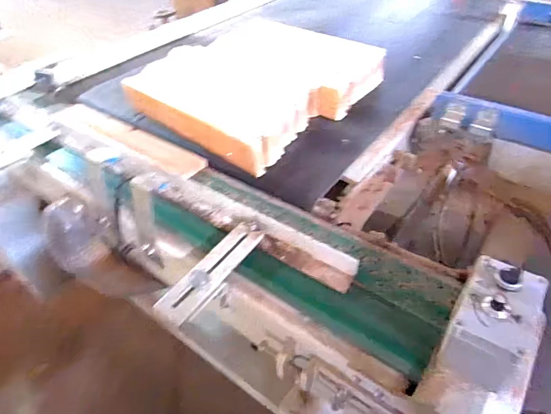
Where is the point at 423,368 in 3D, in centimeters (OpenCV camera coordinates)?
(18.6, 20.2, 47.9)

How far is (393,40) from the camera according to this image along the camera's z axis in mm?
1395

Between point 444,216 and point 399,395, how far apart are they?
1453 millimetres

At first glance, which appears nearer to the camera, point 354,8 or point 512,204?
point 512,204

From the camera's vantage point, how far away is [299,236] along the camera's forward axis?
0.629m

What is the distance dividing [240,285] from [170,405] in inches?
35.62

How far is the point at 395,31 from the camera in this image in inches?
55.28

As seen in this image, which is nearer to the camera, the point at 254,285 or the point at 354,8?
the point at 254,285

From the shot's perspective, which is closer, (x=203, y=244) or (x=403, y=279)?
(x=403, y=279)

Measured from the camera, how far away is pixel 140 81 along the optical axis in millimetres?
967

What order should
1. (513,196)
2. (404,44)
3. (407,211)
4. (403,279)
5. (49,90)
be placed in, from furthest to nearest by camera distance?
(407,211)
(404,44)
(49,90)
(513,196)
(403,279)

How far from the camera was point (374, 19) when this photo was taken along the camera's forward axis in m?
1.446

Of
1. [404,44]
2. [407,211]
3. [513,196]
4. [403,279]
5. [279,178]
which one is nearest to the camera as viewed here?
[403,279]

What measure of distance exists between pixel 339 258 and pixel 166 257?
315mm

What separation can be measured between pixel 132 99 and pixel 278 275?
2.116 ft

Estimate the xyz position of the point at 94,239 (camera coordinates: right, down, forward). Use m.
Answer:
(-0.391, 0.069, 0.827)

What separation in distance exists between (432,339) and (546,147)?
551 mm

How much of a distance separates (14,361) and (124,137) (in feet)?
3.462

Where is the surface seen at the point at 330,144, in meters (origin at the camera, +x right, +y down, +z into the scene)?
(0.120, -0.135, 0.830)

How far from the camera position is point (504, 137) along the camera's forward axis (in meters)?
0.847

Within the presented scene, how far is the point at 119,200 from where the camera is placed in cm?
70.6

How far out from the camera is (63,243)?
78.4cm

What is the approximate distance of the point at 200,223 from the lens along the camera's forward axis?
705mm
